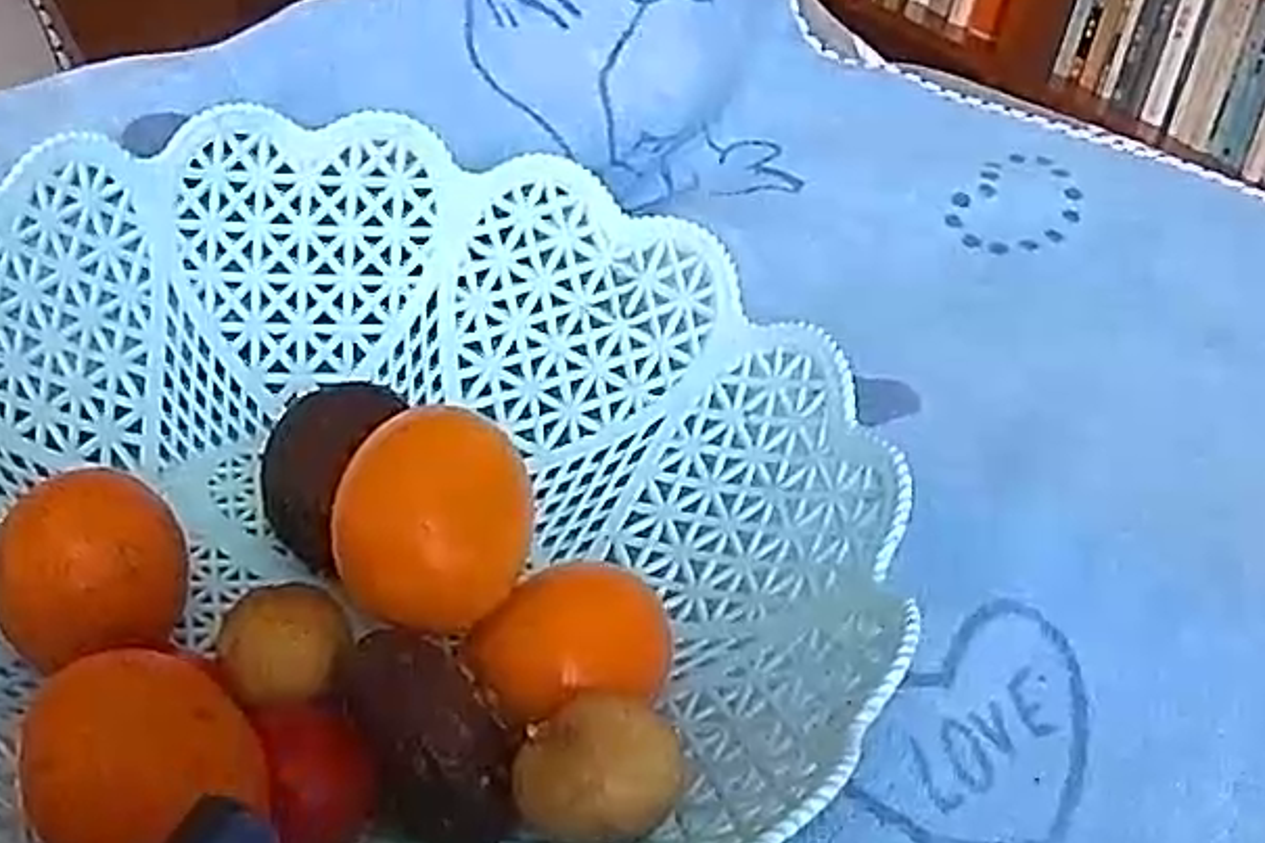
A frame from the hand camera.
Which way the basket located at <105, 312> moves to reach the orange fruit located at <431, 500>, left or right in the image: right.
In image terms, the vertical direction the orange fruit located at <431, 500> must move to reach the basket located at <105, 312> is up.
